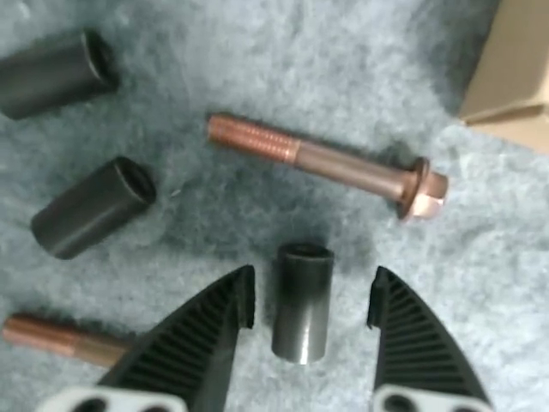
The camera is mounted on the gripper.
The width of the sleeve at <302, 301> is 0.6 inches.
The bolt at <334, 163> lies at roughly 4.5 inches from the camera.
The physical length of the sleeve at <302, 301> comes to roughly 1.4 inches.
